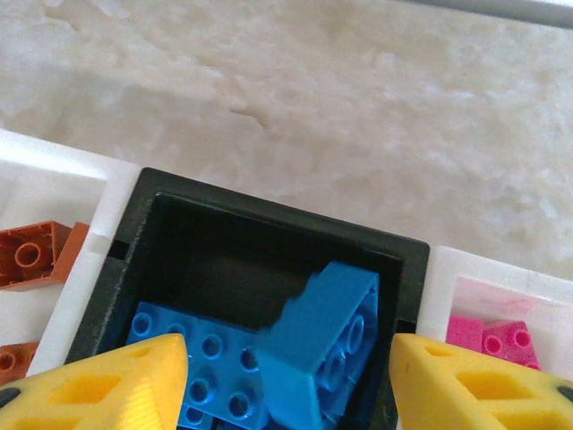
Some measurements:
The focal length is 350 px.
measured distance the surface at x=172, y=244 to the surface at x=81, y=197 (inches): 3.9
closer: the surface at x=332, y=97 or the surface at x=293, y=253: surface at x=293, y=253
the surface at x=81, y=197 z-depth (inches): 8.5
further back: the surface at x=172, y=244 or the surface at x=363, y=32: surface at x=363, y=32
